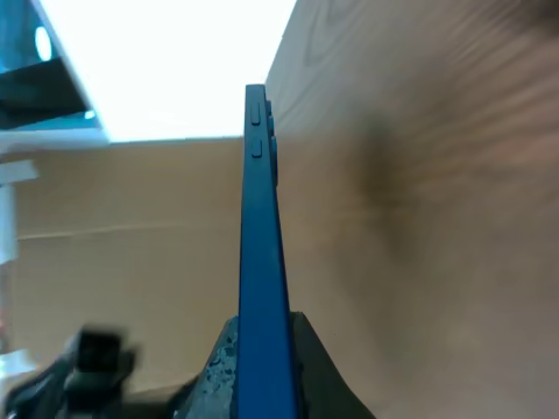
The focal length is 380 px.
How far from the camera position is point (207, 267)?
3.028 feet

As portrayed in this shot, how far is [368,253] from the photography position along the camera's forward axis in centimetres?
40.4

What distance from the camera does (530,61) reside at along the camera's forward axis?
21.1cm

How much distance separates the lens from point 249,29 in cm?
58.9

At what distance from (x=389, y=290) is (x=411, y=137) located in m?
0.146

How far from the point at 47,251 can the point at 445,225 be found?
2.721 ft

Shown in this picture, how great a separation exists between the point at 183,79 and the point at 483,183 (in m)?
0.598

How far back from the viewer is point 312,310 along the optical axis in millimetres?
595

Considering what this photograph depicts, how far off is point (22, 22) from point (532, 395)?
2.587ft

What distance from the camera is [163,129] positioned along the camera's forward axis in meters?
0.910

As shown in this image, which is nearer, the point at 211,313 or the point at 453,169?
the point at 453,169

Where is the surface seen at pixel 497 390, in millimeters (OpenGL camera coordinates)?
(141, -117, -251)

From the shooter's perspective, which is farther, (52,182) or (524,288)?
(52,182)

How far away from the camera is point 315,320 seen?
58.6 cm

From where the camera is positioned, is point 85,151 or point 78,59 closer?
point 78,59

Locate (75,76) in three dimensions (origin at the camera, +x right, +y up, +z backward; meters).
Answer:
(-0.368, 0.240, -0.653)

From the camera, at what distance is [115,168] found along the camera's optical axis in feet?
2.923

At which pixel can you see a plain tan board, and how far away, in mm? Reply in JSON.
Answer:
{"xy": [120, 221], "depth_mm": 868}
